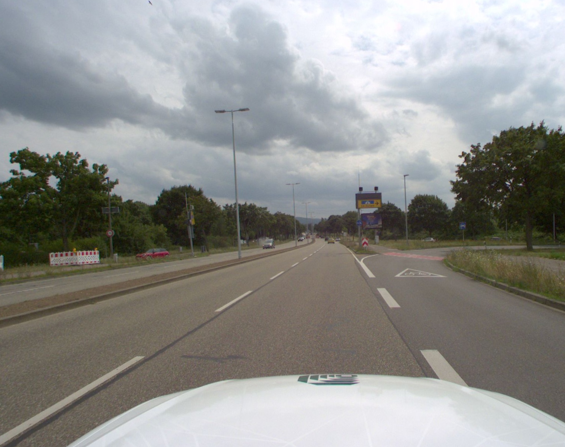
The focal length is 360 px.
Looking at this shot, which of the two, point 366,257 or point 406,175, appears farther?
point 406,175

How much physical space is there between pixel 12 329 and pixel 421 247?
1607 inches

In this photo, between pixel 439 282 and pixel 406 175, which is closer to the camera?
pixel 439 282

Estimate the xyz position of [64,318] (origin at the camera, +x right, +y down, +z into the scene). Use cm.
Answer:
(-431, 189, 783)

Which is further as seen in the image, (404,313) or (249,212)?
(249,212)

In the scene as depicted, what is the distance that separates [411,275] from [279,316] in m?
8.28

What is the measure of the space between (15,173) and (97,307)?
127 feet

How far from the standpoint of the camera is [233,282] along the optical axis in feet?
42.4

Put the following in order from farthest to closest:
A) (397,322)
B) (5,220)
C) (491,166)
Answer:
(5,220), (491,166), (397,322)

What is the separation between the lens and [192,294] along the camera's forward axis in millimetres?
10512

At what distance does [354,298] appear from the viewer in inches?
348

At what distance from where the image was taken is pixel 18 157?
38463mm

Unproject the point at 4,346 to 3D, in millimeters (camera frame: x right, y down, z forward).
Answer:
(-4063, 1814, 5863)

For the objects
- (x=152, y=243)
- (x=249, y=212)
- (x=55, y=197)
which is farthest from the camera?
(x=249, y=212)

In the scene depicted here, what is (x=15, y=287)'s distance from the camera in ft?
53.3

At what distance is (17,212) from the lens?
37289 mm

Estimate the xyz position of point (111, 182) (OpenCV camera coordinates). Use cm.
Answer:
(-1828, -435, 4230)

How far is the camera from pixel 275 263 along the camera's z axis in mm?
21945

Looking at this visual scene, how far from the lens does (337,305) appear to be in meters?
7.90

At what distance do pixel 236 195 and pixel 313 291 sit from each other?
639 inches

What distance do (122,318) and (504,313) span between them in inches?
296

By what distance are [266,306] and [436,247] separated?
132ft

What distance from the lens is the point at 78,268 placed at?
88.2 feet
